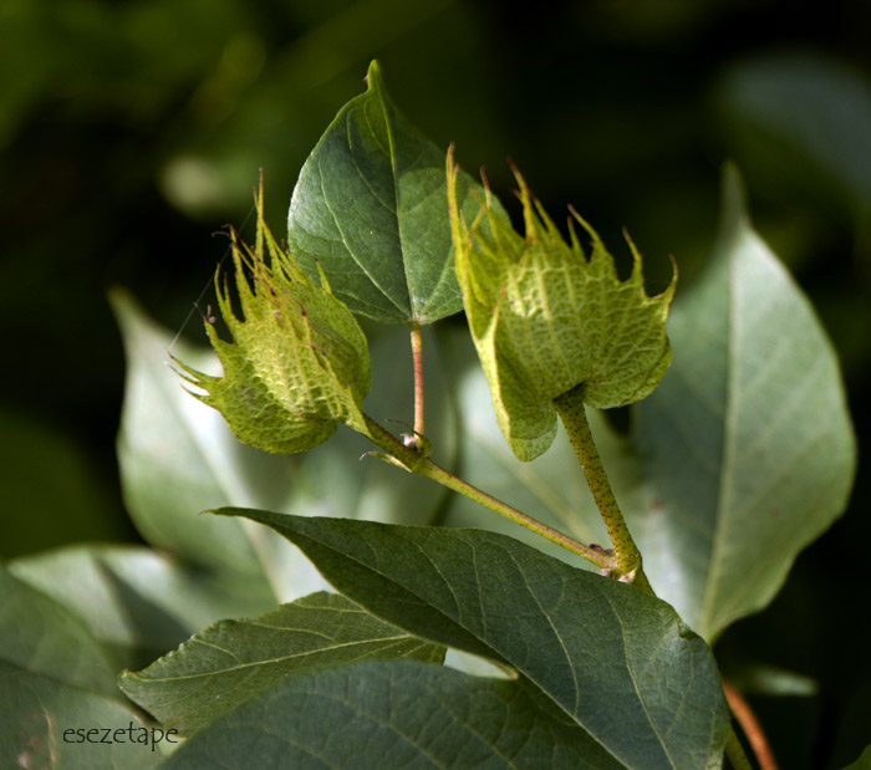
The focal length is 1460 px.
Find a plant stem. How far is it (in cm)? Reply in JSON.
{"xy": [479, 495], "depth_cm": 22.3}
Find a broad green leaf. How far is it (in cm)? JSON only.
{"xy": [740, 434], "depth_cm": 31.0}
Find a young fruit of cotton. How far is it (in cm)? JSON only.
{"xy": [553, 320], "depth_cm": 20.7}
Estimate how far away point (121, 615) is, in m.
0.312
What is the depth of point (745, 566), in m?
0.294
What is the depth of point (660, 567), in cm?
30.2
